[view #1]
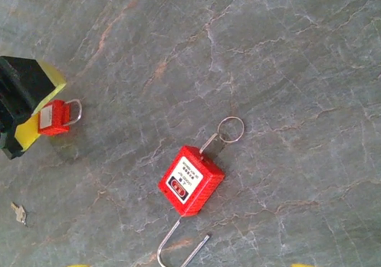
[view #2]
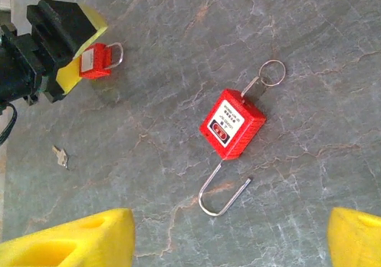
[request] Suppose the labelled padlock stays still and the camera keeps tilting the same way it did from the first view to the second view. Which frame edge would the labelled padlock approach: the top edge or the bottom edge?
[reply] the top edge
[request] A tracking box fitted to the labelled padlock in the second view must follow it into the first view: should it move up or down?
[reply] down
